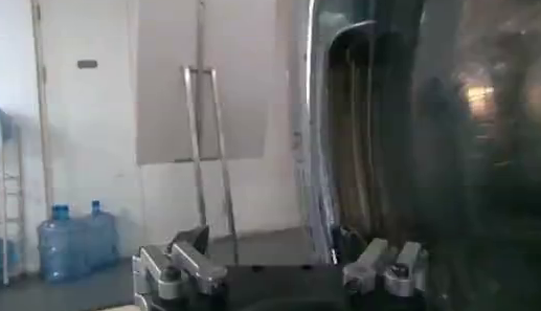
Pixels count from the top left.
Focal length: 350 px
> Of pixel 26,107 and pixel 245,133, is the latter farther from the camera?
Nope.
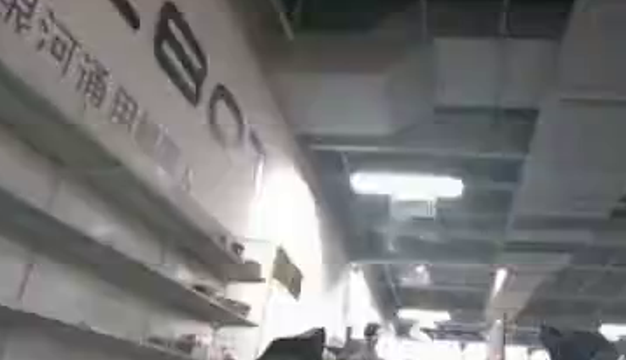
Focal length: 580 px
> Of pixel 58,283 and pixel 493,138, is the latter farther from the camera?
Yep.
